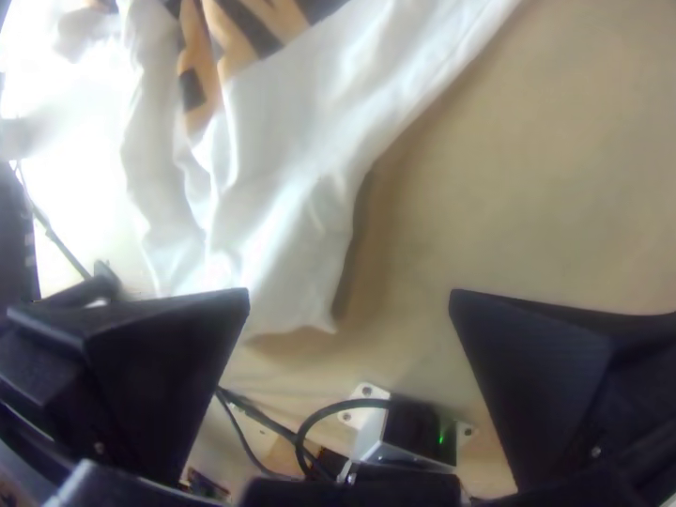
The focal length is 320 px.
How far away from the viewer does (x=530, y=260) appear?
0.18 m

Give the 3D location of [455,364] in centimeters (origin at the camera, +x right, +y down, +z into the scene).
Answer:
(8.6, 8.5, 22.0)

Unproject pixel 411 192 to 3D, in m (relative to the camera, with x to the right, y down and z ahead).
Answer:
(0.046, -0.037, 0.194)

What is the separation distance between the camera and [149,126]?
0.23m

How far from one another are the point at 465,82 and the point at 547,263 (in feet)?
0.42

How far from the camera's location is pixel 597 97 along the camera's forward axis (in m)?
0.14

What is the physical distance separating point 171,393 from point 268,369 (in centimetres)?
21.4

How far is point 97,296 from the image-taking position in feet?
0.95

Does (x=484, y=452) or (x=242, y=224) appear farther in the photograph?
(x=484, y=452)

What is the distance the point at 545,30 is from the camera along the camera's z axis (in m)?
0.14

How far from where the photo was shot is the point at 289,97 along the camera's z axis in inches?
6.98

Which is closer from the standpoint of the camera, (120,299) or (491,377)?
(491,377)

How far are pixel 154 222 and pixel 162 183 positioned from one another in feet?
0.13

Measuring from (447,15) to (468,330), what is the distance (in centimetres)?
17.6

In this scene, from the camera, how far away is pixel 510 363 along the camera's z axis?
0.07 m

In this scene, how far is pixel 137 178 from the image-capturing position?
0.25 m

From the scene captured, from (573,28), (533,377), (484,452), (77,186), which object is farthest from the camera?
(77,186)

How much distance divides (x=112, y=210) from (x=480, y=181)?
13.29 inches

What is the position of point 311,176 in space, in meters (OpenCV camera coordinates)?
(-0.015, -0.044, 0.179)

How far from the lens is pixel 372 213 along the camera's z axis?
8.05 inches

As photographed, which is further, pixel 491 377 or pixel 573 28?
pixel 573 28

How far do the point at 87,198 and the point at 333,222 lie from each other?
0.31 meters

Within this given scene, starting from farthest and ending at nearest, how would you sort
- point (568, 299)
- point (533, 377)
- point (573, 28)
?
1. point (568, 299)
2. point (573, 28)
3. point (533, 377)
